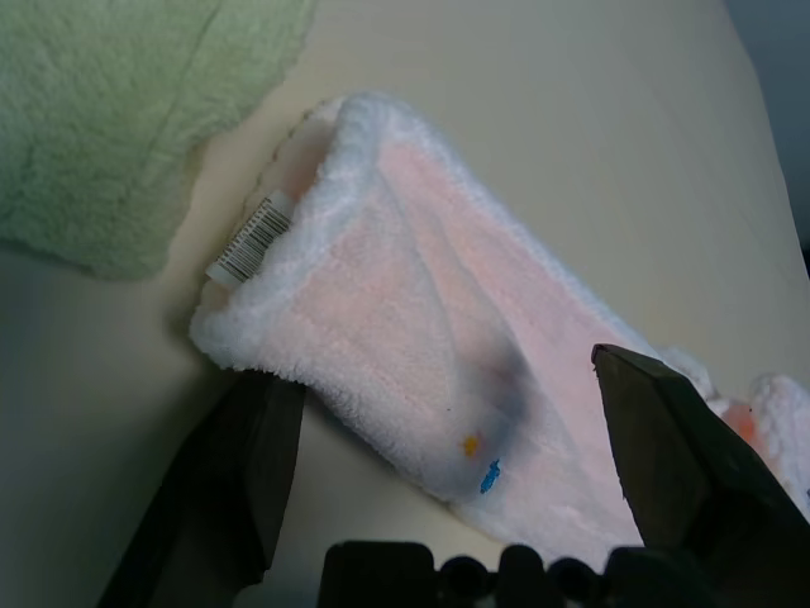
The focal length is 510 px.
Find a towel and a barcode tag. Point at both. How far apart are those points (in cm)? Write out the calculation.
Towel: at (406, 298), depth ≈ 12.1 cm
Barcode tag: at (237, 265), depth ≈ 11.8 cm
Difference across the image ≈ 4.0 cm
Depth difference = 12.1 - 11.8 = 0.3 cm
Distance = √(difference across the image² + depth difference²) = √(4.0² + 0.3²) = 4.0 cm
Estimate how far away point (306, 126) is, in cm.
14.0
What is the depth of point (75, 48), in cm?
8.1
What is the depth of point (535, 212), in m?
0.232
